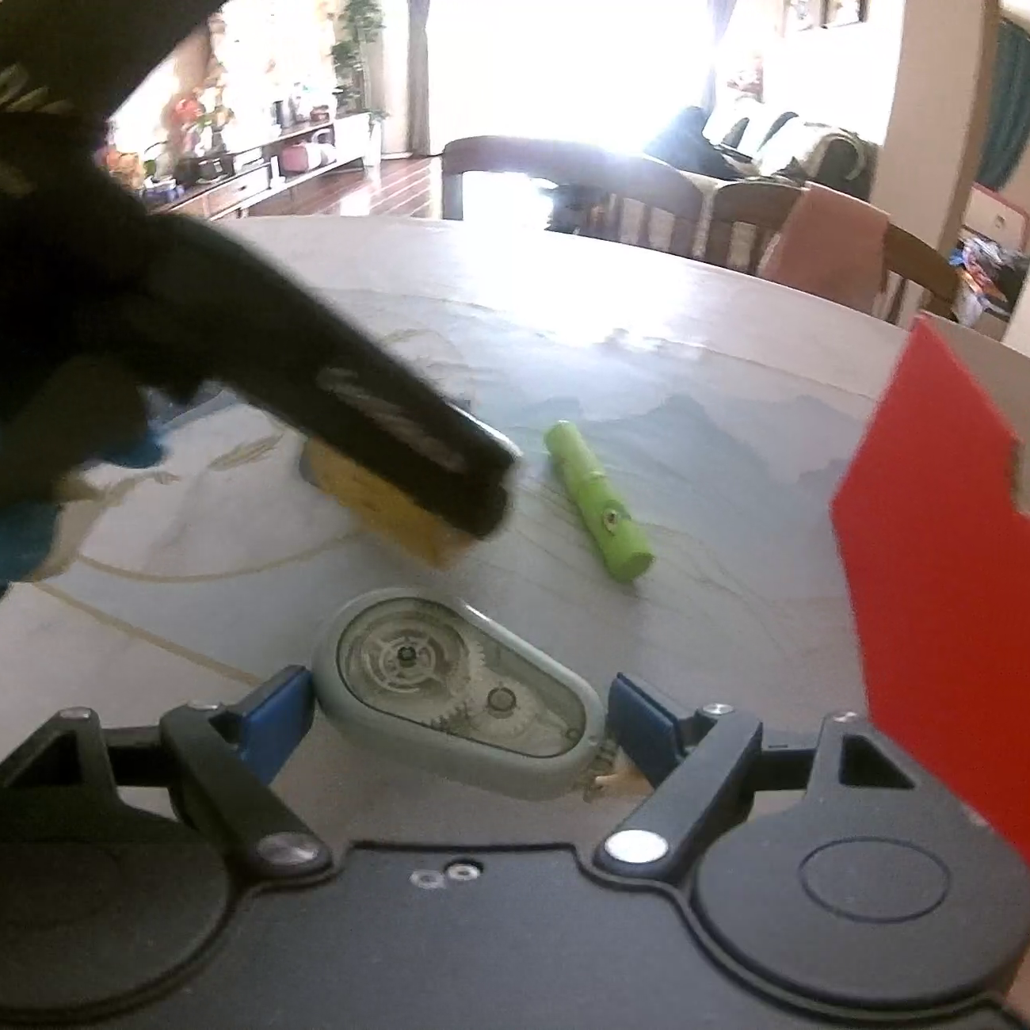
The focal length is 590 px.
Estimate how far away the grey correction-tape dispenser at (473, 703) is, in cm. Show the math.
Real size ≈ 6.6 cm
Opposite edges: (325, 630), (594, 764)
Size in the image = √((594 - 325)² + (764 - 630)²) = 301 px
Distance = focal length × real size / size in the image = 590 × 6.6 / 301 = 12.9 cm
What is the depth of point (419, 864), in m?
0.055
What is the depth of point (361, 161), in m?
3.717
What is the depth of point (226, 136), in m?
2.490
